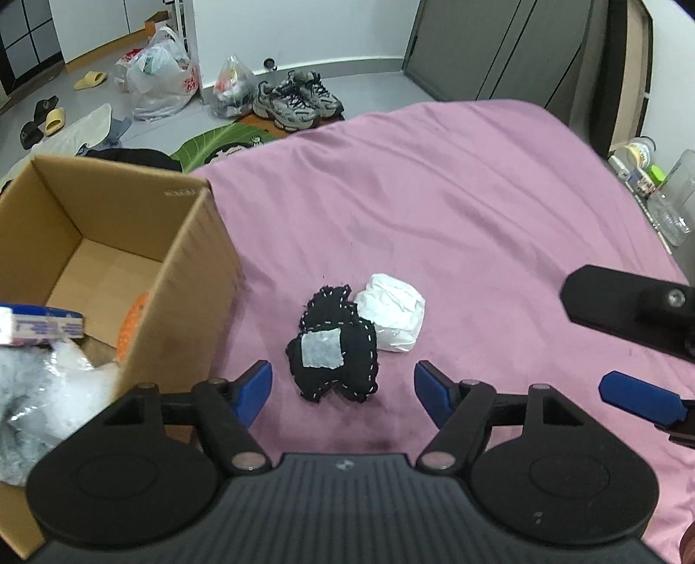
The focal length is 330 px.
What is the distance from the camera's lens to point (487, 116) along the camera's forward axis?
0.327 m

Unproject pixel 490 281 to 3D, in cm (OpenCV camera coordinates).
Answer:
(11.1, -0.6, 22.7)

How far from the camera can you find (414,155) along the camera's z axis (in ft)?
0.898

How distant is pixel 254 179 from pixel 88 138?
45.11 inches

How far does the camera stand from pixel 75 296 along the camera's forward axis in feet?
0.592

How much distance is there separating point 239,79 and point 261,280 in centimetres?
95.0

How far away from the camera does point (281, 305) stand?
0.681ft

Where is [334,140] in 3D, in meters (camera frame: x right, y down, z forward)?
(-0.008, -0.135, 0.271)

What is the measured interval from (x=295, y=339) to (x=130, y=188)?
0.127 meters

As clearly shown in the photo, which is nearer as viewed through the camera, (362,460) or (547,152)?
(362,460)

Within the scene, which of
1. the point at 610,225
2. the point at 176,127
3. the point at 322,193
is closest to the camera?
the point at 322,193

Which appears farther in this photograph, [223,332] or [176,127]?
[176,127]

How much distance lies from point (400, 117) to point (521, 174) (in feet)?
0.459

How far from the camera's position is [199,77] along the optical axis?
0.872m

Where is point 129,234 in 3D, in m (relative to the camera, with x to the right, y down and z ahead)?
(-0.144, -0.037, 0.181)

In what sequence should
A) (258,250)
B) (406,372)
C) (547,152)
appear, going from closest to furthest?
(406,372), (258,250), (547,152)

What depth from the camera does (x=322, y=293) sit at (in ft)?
0.619

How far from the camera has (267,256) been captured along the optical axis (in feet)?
0.727

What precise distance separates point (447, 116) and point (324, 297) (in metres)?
0.271

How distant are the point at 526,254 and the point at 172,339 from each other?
260 millimetres

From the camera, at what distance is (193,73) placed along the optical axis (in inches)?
33.43

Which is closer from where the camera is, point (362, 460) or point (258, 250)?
point (362, 460)

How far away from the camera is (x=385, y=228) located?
0.781 ft
